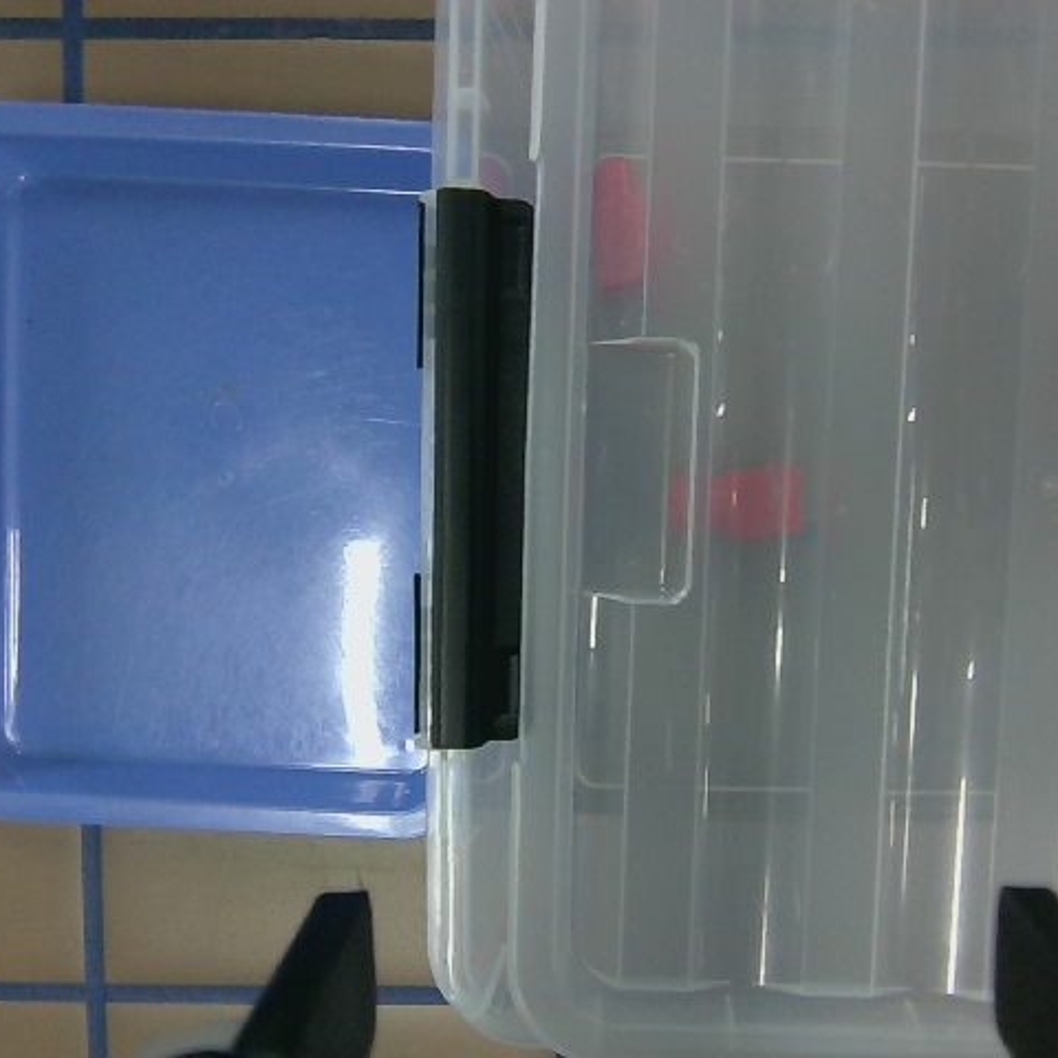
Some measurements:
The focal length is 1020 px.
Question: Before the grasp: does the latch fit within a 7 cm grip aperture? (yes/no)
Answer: Yes.

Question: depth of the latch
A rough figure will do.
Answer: 32 cm.

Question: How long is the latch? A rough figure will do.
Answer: 17 cm.

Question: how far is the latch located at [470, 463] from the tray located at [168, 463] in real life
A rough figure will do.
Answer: 24 cm.

